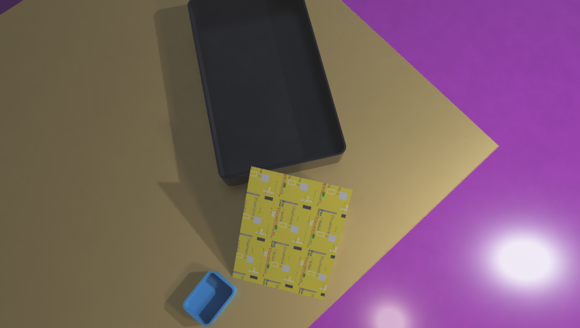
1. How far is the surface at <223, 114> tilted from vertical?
90°
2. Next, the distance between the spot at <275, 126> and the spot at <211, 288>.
28 cm
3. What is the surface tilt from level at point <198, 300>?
0°
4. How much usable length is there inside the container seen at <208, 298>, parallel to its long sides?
6 cm
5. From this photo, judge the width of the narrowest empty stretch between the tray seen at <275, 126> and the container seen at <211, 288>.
13 cm
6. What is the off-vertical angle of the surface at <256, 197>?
56°
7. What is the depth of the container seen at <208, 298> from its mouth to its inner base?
2 cm
